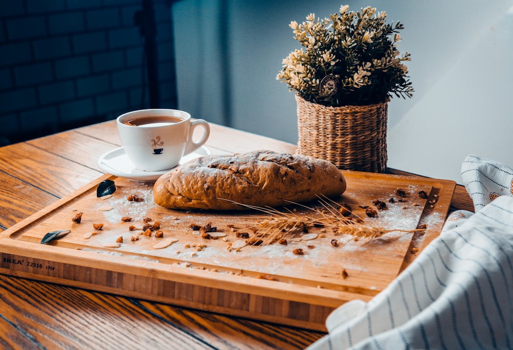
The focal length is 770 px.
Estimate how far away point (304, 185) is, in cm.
94.4
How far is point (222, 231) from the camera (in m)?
0.90
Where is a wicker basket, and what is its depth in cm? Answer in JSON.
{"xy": [344, 135], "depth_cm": 105.0}
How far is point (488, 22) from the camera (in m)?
1.40
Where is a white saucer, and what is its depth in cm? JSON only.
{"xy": [131, 172], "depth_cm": 105.3}
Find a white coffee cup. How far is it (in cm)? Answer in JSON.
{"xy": [159, 137], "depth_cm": 102.5}
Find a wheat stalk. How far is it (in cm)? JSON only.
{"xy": [304, 221], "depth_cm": 89.2}
